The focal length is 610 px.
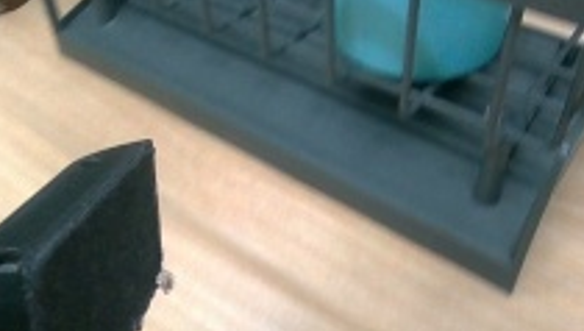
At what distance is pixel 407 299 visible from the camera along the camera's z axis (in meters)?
0.189

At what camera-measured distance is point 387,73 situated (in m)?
0.204

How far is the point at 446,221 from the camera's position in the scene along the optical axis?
19.2 cm

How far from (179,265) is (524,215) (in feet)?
0.370

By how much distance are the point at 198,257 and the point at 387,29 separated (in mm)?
98

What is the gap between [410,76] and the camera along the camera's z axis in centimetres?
18.6

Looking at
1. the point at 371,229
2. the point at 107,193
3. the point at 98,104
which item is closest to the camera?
the point at 107,193

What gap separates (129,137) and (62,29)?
0.073m

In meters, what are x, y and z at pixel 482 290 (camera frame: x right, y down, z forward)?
(0.061, 0.040, 0.189)

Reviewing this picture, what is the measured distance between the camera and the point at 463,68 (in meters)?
0.202

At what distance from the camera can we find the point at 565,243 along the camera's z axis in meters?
0.200

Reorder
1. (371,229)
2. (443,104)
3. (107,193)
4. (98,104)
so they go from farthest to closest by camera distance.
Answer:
1. (98,104)
2. (371,229)
3. (443,104)
4. (107,193)

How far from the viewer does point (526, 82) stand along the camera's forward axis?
21.5 cm

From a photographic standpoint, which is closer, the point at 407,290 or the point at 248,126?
the point at 407,290

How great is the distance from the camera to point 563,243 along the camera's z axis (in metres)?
0.200

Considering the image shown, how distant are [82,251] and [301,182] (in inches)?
6.17

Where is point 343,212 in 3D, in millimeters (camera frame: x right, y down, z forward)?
(19, 17, 215)

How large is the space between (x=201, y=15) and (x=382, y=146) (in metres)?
0.103

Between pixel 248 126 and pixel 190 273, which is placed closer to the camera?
pixel 190 273

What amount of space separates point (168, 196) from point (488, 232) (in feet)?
0.374

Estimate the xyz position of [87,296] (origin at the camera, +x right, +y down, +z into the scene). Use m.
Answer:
(-0.024, 0.015, 0.073)

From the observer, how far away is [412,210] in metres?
0.197

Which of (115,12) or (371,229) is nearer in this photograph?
(371,229)
